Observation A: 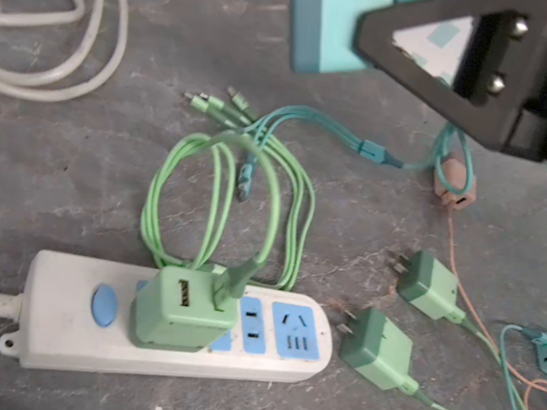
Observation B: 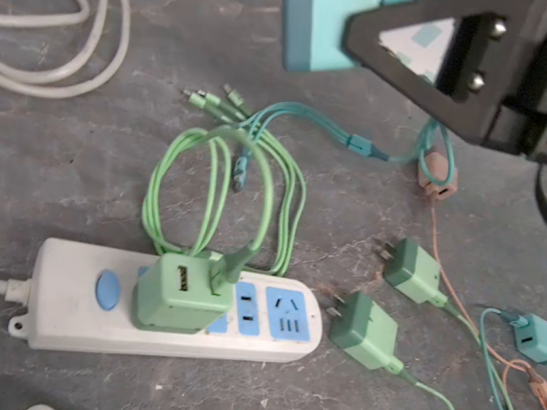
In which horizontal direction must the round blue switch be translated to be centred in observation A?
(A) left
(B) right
(B) right

